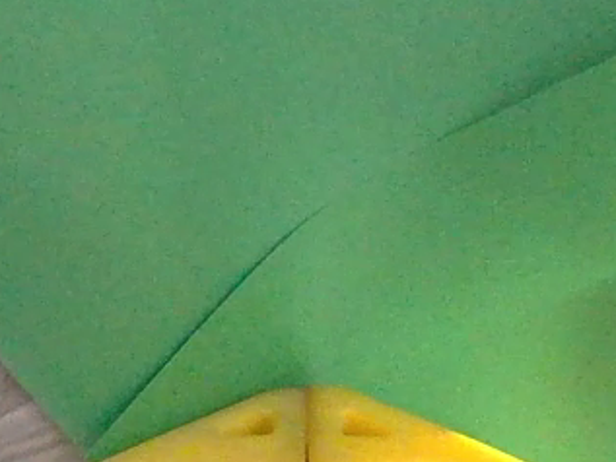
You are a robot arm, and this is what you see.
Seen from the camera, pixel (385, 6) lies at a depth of 83 millimeters.
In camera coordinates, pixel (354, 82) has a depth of 84 millimeters.
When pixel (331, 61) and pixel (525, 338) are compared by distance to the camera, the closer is pixel (331, 61).
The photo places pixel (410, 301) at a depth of 98 millimeters.
